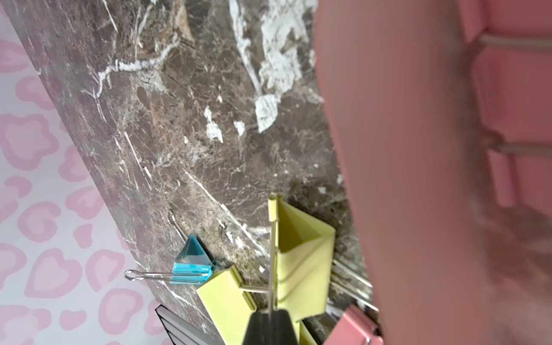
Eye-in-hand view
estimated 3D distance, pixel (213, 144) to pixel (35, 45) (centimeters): 39.4
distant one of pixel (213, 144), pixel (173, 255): pixel (173, 255)
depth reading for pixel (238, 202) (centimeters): 17.2
